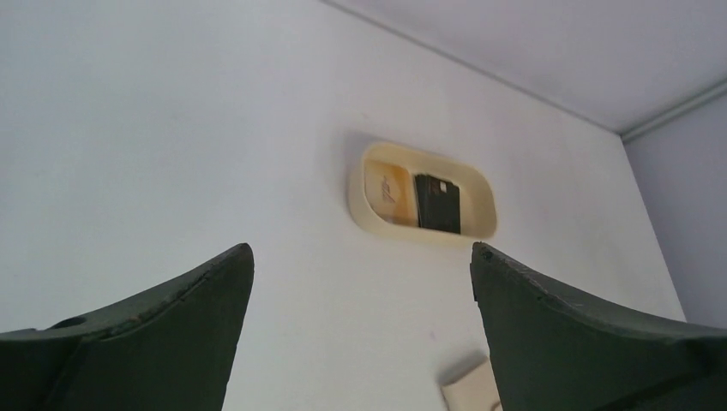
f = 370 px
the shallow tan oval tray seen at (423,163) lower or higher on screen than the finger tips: higher
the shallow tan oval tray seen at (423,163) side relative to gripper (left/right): right
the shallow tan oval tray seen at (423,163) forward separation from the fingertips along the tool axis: 26 centimeters
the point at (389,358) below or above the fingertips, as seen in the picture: below
